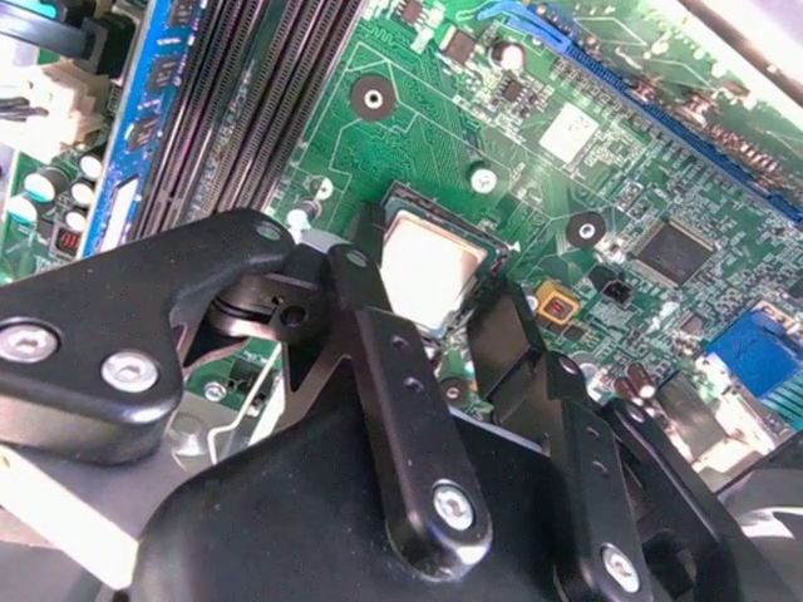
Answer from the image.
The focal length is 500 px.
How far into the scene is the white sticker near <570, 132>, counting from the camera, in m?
Roughly 0.139 m.

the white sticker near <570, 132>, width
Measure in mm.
It's about 11 mm across.

